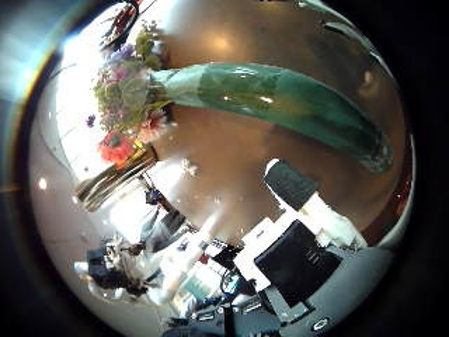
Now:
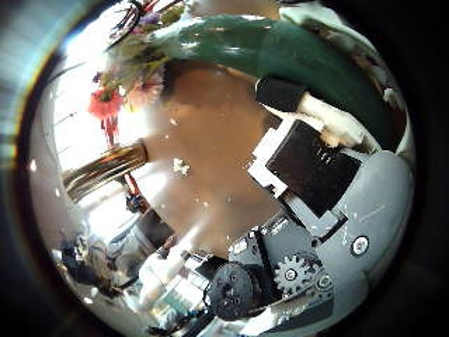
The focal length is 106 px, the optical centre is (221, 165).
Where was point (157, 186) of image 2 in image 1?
[170, 183]
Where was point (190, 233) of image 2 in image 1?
[206, 225]
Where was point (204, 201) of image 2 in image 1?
[216, 197]
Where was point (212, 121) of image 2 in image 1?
[216, 121]
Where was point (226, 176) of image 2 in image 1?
[236, 175]
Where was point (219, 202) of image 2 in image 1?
[231, 198]
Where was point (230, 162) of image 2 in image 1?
[239, 161]
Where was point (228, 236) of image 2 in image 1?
[241, 228]
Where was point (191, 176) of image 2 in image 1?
[202, 174]
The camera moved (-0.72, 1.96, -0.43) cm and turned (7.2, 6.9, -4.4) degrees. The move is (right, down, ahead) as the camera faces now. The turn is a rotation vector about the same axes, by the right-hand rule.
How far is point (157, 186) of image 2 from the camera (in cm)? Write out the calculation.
In image 1: (170, 183)
Lens distortion: too large to triangulate
Depth by eye ≈ 33.1 cm
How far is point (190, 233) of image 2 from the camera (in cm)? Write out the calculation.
In image 1: (206, 225)
Lens distortion: too large to triangulate
Depth by eye ≈ 36.9 cm
